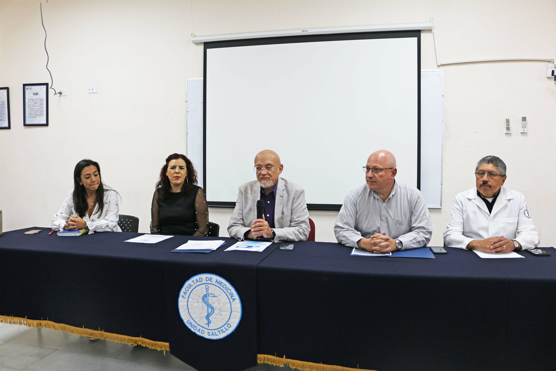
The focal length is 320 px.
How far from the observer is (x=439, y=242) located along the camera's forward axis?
338 centimetres

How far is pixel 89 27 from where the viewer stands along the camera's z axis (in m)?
3.97

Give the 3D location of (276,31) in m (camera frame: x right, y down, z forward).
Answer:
(-0.02, -1.64, 3.45)

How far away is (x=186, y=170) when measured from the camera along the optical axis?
109 inches

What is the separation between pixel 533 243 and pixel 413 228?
0.63 meters

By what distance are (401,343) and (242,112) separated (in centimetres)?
282

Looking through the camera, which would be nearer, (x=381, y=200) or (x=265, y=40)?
(x=381, y=200)

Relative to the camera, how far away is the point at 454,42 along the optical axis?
318cm

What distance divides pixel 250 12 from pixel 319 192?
211 cm

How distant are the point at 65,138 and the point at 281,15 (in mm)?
3052

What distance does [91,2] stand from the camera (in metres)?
3.95

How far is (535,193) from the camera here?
314cm

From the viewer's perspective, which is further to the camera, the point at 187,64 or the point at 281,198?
the point at 187,64

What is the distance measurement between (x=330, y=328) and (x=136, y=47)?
380 cm

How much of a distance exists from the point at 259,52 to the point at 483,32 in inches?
88.0

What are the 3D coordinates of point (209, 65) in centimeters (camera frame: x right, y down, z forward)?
(-78, -136, 364)

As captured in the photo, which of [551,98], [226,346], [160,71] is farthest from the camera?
[160,71]

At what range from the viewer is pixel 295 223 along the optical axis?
2.34 m

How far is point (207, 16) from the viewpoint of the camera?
3633 millimetres

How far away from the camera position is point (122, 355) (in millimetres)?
2055

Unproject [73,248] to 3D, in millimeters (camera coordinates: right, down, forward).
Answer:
(-1214, 372, 1912)

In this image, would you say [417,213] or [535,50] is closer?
[417,213]

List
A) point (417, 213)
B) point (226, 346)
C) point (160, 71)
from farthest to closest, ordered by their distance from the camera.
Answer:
point (160, 71) > point (417, 213) > point (226, 346)
